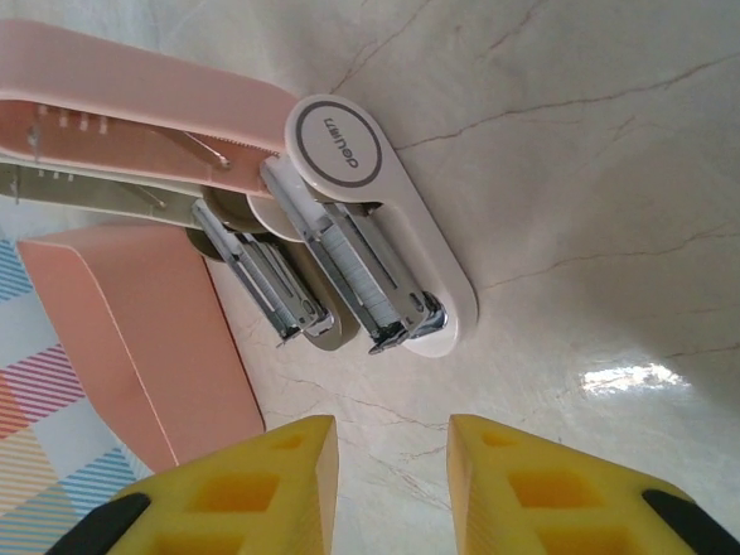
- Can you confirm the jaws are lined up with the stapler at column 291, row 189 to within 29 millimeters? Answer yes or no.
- no
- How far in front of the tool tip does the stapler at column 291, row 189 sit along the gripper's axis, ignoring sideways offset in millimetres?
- ~44 millimeters
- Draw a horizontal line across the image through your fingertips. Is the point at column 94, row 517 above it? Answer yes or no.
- no
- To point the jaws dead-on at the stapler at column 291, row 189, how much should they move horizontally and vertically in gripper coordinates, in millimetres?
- left by 23 millimeters / up by 34 millimeters
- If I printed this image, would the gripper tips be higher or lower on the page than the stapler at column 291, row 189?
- lower
